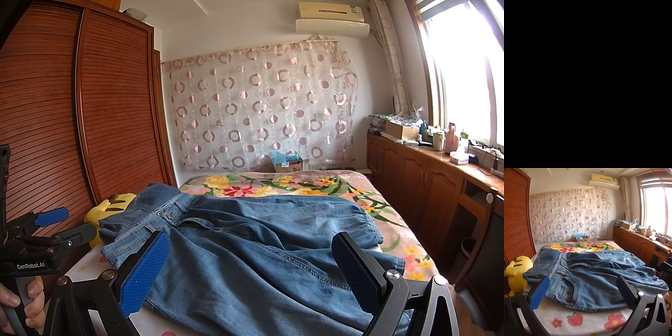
Input: Distance, the counter at (649, 240) to the spot at (582, 208)?
Output: 1.83m
Input: What's the z-distance of the yellow plush toy at (517, 272) from the camera?
Output: 0.39m
Input: What's the straight distance from the spot at (521, 292) over to the jeans at (584, 275)?
Output: 0.56m
Input: Which has the larger distance to the camera, the jeans at (584, 275) or the counter at (649, 240)?
Output: the counter
Input: What is the distance between the camera and the spot at (619, 207)?
Output: 2.18m
Input: If I'm looking through this camera, how far away is the spot at (582, 208)?
Output: 1.98m
Input: Which of the two, the spot at (542, 243) or the spot at (521, 292), is further from the camera?
Output: the spot at (542, 243)
Input: Give the depth of the spot at (534, 227) relative to the camera.
Output: 1.82m
